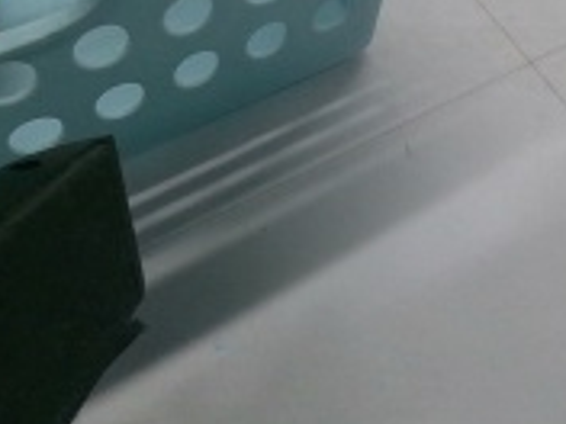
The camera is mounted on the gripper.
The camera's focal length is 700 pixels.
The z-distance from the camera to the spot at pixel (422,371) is 0.132 m.
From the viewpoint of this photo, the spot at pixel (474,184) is 0.151 m away.
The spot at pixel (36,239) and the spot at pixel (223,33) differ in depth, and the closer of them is the spot at pixel (36,239).
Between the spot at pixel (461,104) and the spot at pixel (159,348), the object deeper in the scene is the spot at pixel (461,104).
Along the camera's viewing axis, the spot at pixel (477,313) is 0.137 m out.
